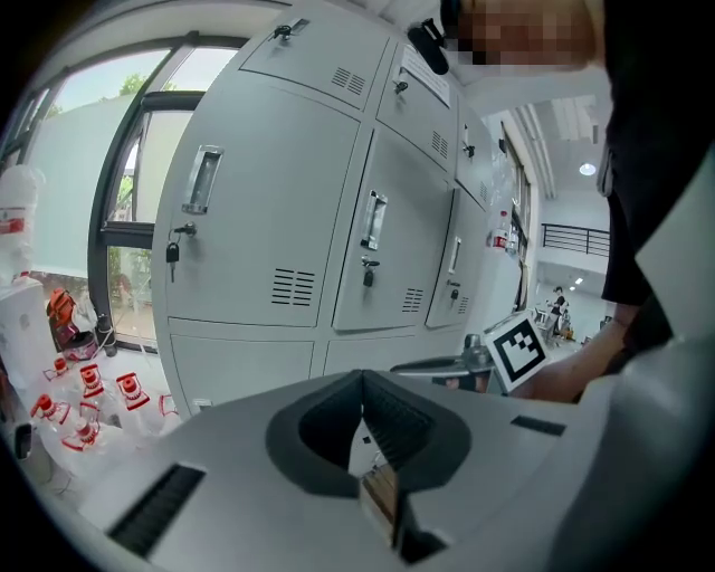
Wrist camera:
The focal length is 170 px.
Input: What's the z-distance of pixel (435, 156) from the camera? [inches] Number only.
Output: 14.4
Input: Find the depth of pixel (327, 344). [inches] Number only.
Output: 13.1
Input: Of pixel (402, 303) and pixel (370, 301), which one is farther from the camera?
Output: pixel (402, 303)
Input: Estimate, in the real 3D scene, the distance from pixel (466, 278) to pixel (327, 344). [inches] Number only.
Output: 20.1
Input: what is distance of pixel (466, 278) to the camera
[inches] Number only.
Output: 21.1
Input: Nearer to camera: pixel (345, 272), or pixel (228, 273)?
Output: pixel (228, 273)
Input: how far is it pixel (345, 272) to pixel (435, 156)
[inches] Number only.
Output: 15.8
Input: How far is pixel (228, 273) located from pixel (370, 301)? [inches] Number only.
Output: 10.4
